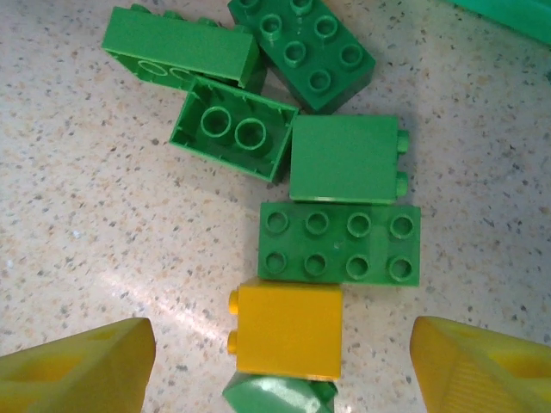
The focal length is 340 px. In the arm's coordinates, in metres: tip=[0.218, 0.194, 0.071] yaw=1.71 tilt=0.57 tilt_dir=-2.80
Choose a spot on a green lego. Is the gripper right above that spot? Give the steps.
Green lego: at (311, 243)
Where the gripper would land: (292, 313)
Error right in the image ≈ 0.008 m
Error up in the image ≈ 0.025 m
Image right, in the arm's axes = (cos(yaw), sin(yaw)) = (cos(1.71), sin(1.71)) = (-0.139, 0.990)
Image up, in the arm's axes = (-sin(yaw), cos(yaw)) = (-0.990, -0.139)
Move = error right · image right + error up · image up = 0.008 · (-0.139, 0.990) + 0.025 · (-0.990, -0.139) = (-0.026, 0.004) m
Goal = tip + move = (0.218, 0.194) + (-0.026, 0.004) = (0.192, 0.198) m
Length of the move = √((-0.026)² + 0.004²) = 0.026 m
Lined up (within 0.02 m)? 0.026 ≥ 0.02, so no
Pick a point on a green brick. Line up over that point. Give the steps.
Green brick: at (345, 155)
Where the gripper would land: (292, 313)
Error right in the image ≈ 0.021 m
Error up in the image ≈ 0.057 m
Image right, in the arm's axes = (cos(yaw), sin(yaw)) = (cos(1.71), sin(1.71)) = (-0.139, 0.990)
Image up, in the arm's axes = (-sin(yaw), cos(yaw)) = (-0.990, -0.139)
Move = error right · image right + error up · image up = 0.021 · (-0.139, 0.990) + 0.057 · (-0.990, -0.139) = (-0.059, 0.013) m
Goal = tip + move = (0.218, 0.194) + (-0.059, 0.013) = (0.159, 0.207) m
Length of the move = √((-0.059)² + 0.013²) = 0.060 m
Lined up before the move (within 0.02 m)? 0.060 ≥ 0.02, so no
